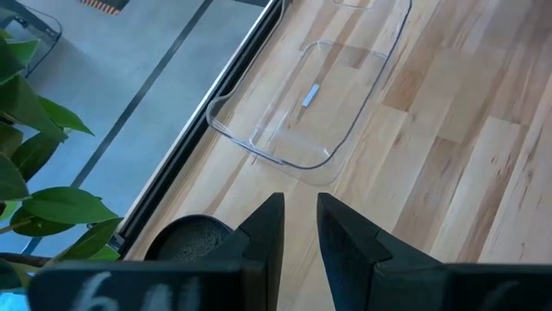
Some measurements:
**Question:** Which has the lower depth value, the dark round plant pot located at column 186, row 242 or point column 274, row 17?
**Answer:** Closer: the dark round plant pot located at column 186, row 242

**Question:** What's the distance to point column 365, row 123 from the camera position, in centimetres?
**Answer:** Maybe 39.4 cm.

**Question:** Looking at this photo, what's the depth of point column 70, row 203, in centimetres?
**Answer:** About 12.5 cm from the camera.

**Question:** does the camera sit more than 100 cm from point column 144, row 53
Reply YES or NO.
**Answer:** YES

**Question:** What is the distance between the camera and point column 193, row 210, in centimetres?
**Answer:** 42.0 cm from the camera.

